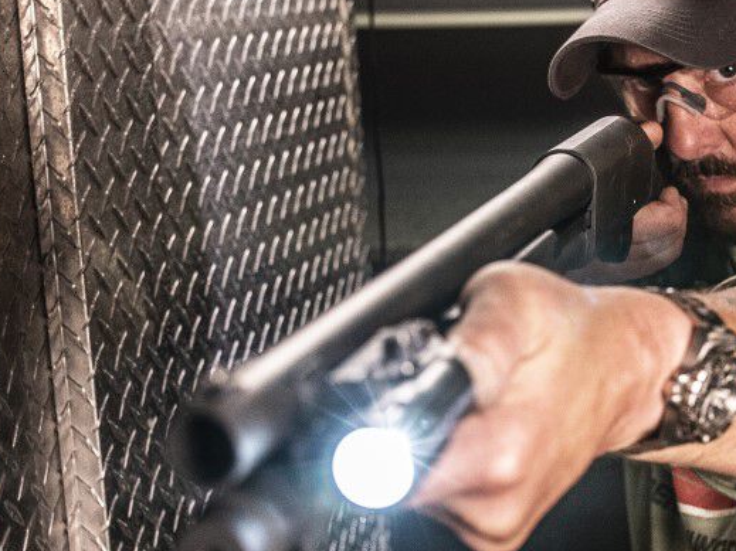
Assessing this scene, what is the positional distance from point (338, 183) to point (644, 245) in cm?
47

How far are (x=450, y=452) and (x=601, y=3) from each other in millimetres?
1031

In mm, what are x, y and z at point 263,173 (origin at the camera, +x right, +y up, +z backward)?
(-131, 129, -1624)

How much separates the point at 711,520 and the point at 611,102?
7.14ft

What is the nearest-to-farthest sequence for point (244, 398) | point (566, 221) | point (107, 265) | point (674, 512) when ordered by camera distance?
point (244, 398) → point (566, 221) → point (107, 265) → point (674, 512)

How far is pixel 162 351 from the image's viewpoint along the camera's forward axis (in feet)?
4.78

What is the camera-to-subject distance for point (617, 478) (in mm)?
3414

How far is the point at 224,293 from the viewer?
1.56 meters

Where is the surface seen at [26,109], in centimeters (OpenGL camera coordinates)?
(-33, 16, -129)

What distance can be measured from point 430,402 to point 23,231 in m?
0.79

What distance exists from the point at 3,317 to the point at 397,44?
2.63m

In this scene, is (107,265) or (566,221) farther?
(107,265)

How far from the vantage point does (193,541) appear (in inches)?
23.6

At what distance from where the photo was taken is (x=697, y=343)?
2.60 ft

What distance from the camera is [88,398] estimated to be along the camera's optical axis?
1344 millimetres

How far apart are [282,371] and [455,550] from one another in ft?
10.1

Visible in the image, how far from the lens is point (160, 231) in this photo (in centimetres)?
144

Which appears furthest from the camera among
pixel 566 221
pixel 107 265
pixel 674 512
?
pixel 674 512

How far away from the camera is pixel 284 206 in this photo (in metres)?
1.69

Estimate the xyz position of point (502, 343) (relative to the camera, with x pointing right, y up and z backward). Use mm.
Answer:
(70, -35, -655)

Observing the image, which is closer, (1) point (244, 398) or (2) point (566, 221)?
(1) point (244, 398)

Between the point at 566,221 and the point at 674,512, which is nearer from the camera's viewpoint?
the point at 566,221

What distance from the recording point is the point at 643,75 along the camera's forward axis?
1551 millimetres
